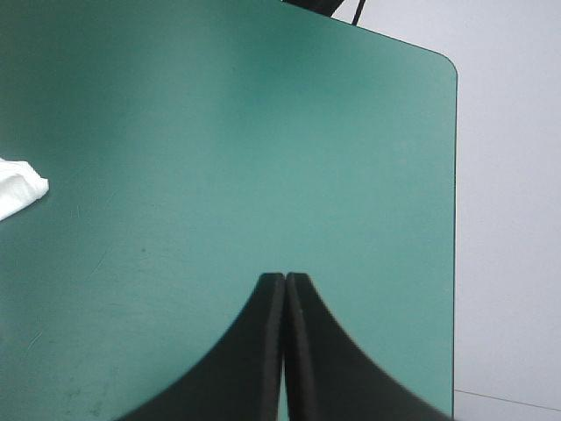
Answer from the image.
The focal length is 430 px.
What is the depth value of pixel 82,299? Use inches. 15.4
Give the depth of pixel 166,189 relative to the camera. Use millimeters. 450
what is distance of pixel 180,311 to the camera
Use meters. 0.406
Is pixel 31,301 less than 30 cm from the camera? No.
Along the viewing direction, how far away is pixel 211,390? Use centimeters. 6.7
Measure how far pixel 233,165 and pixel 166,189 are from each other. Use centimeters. 7.7
